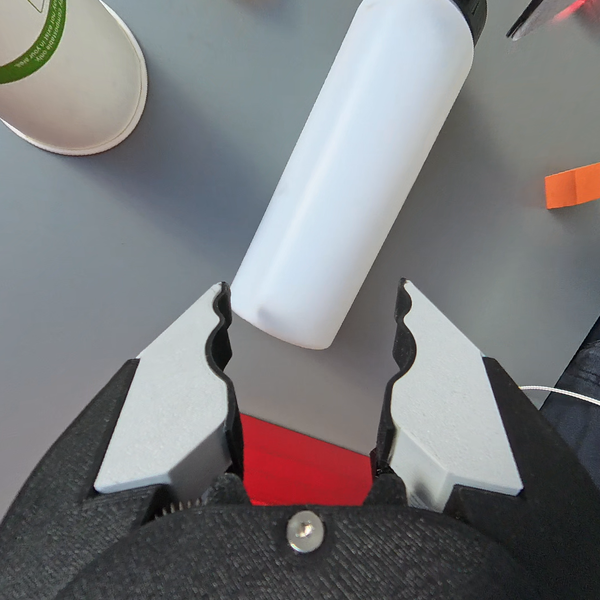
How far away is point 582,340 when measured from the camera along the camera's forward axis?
0.279 meters

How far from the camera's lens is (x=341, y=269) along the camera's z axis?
6.57 inches

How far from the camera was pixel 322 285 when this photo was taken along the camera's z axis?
16.6 cm

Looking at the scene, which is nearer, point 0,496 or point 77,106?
point 77,106

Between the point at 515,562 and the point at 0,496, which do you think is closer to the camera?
the point at 515,562

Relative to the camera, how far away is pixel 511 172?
9.61 inches

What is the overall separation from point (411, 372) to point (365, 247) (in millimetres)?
99

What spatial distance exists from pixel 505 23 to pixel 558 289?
20.7cm

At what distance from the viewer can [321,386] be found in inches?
10.03

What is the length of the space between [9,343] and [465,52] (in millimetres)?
322

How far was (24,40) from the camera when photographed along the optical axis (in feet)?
0.422

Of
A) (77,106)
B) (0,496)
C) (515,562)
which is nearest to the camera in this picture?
(515,562)

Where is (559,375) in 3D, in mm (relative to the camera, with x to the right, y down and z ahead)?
(243, 71, 282)

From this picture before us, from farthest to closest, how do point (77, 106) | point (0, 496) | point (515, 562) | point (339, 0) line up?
point (0, 496) → point (339, 0) → point (77, 106) → point (515, 562)

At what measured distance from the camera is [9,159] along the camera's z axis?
0.204 m

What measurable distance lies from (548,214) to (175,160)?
289 millimetres

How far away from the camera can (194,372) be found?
86 mm

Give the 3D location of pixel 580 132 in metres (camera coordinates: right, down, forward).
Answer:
(0.223, -0.132, 0.245)

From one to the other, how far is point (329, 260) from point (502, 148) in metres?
0.186

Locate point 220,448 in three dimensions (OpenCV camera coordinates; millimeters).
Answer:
(-18, 33, 70)

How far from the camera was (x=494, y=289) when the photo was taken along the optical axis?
260 mm

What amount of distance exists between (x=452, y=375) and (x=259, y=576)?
6.2cm
